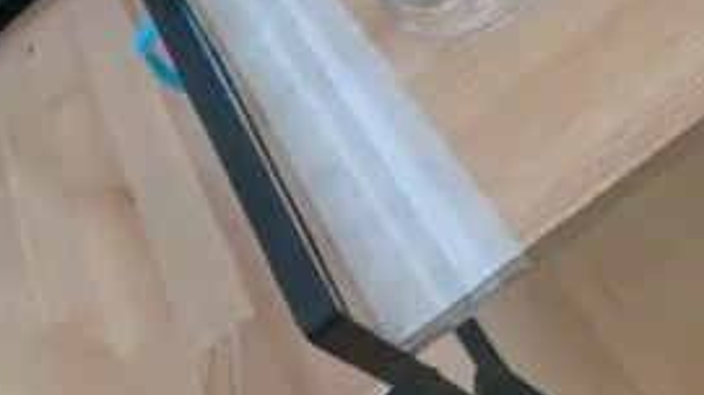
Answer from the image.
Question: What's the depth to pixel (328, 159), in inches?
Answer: 10.6

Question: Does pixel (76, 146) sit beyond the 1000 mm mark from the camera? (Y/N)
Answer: N

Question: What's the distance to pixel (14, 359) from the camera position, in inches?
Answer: 21.3

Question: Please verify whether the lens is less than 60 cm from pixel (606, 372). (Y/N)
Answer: Y

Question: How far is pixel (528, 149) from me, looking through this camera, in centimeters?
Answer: 23.2

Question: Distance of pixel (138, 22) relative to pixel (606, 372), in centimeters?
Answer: 44.1

